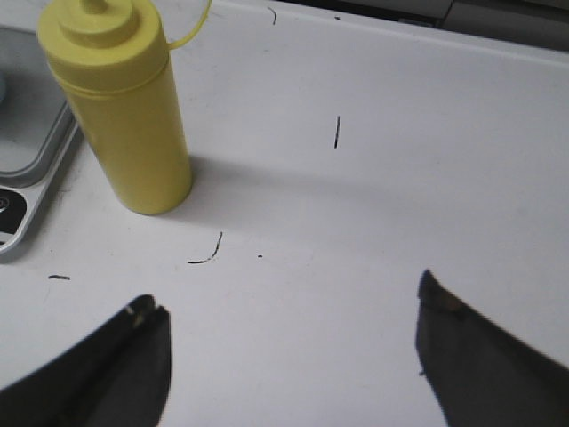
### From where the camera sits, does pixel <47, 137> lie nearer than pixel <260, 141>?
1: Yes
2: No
1

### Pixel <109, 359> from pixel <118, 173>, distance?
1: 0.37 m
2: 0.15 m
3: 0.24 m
3

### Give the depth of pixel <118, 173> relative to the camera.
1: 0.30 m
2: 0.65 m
1

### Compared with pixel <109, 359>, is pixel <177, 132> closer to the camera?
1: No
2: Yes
1

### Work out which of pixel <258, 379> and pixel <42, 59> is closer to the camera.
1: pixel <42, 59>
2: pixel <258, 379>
2

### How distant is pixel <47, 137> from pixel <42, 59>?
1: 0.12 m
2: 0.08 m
2

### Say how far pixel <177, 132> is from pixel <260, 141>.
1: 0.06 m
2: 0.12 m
2

